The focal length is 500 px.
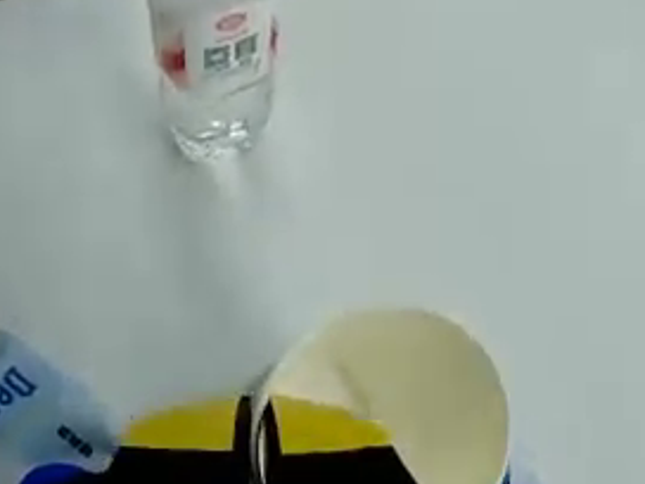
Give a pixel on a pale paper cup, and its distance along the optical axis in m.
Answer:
(387,392), 0.148 m

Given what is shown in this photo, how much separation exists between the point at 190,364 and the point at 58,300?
2.85 inches

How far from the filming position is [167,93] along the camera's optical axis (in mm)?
221

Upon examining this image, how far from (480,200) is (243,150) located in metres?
0.138

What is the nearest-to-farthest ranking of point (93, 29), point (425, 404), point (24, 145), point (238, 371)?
1. point (425, 404)
2. point (238, 371)
3. point (24, 145)
4. point (93, 29)

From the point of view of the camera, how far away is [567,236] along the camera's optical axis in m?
0.279

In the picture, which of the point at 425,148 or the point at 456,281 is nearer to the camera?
the point at 456,281

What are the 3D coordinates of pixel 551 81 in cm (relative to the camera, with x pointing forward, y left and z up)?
(34.1, -17.7, 11.5)

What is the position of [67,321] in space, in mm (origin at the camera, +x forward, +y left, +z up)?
(214, 118, -40)

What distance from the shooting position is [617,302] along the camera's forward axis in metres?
0.264

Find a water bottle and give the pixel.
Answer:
(216, 3)

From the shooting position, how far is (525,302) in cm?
25.5

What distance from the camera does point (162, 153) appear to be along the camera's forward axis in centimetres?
26.3

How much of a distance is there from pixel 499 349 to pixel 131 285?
7.26 inches

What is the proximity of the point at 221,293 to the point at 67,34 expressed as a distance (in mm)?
219

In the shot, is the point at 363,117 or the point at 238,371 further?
the point at 363,117

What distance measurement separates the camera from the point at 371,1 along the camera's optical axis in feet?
1.150

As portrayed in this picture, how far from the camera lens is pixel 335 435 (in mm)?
101

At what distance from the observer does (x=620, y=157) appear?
0.318 metres
